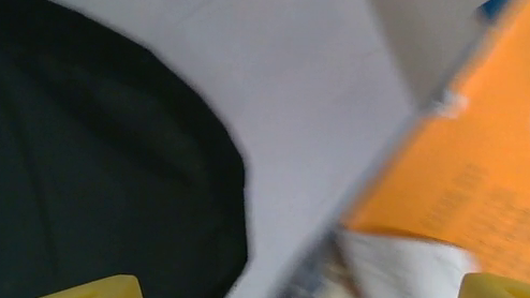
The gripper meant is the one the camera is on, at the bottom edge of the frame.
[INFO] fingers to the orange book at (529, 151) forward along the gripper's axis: 4 cm
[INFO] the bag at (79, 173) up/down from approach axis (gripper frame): Down 7 cm
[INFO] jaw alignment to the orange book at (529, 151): Right 7 cm, then up 2 cm
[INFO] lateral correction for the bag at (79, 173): Left 15 cm
